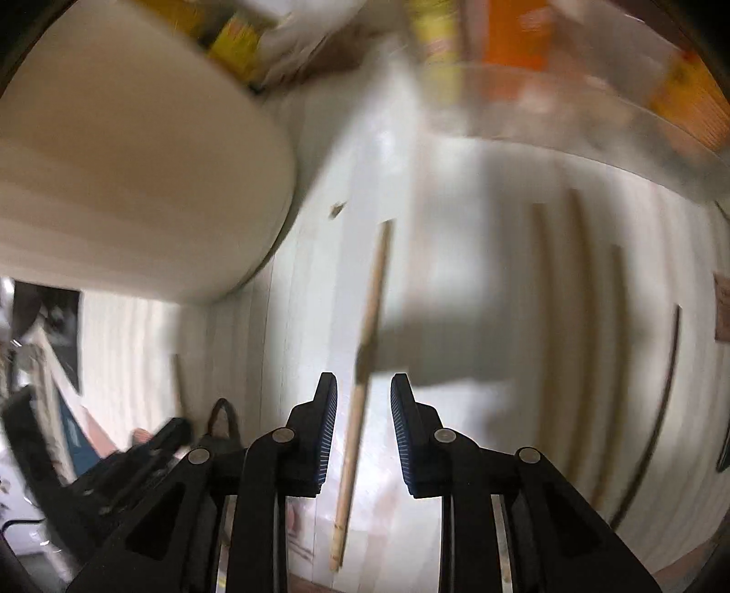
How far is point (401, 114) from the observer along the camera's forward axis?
0.509 ft

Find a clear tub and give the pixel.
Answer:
(570, 115)

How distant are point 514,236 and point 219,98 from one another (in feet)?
0.534

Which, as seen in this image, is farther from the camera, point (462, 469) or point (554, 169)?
point (554, 169)

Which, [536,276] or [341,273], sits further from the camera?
[341,273]

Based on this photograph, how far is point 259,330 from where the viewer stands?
0.563ft

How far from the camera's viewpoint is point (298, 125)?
0.586 ft

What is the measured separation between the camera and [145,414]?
0.700 feet

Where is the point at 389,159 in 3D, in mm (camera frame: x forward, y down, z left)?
(155, -92, -16)

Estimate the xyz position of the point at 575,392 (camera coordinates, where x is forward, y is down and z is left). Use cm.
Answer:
(11.3, 4.4, -11.2)

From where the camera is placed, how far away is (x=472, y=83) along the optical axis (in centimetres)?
10.4

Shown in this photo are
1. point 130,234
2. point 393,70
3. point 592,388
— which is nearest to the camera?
point 130,234

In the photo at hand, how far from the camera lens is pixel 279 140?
14.4 cm

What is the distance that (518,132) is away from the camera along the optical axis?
12.4cm

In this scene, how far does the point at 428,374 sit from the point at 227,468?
10.5 cm

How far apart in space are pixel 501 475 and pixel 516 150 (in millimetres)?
167

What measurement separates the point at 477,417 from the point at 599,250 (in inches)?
4.58

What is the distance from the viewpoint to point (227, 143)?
0.102 metres
